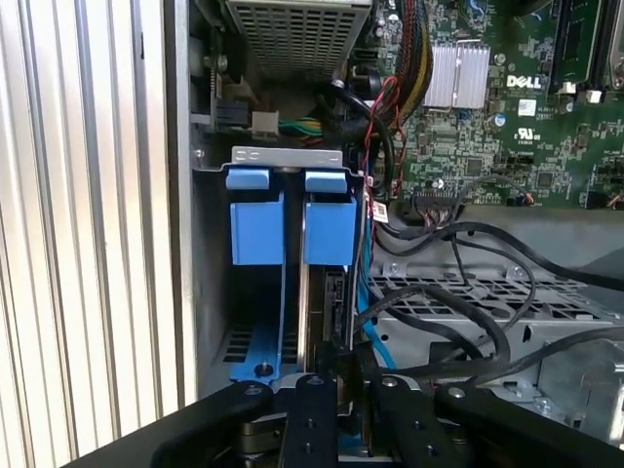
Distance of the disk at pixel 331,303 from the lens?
17.3 centimeters

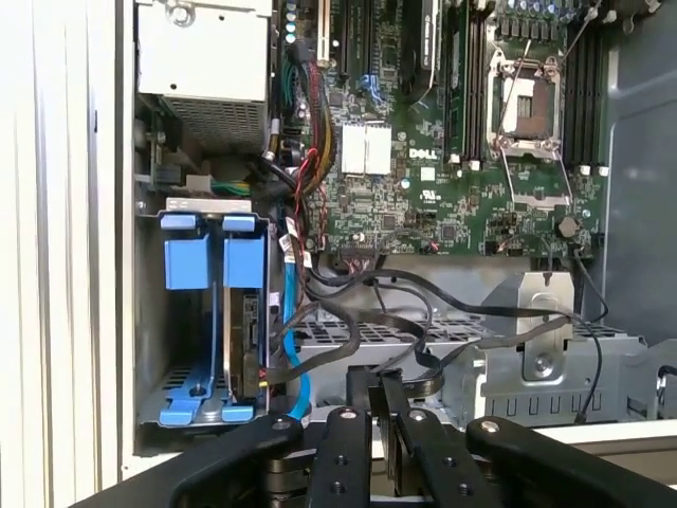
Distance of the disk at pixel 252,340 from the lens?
23.5 centimeters

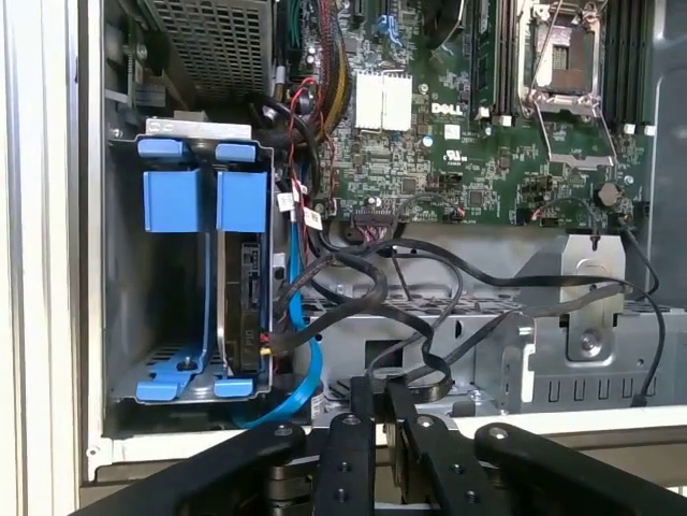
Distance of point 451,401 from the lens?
24.5 centimeters

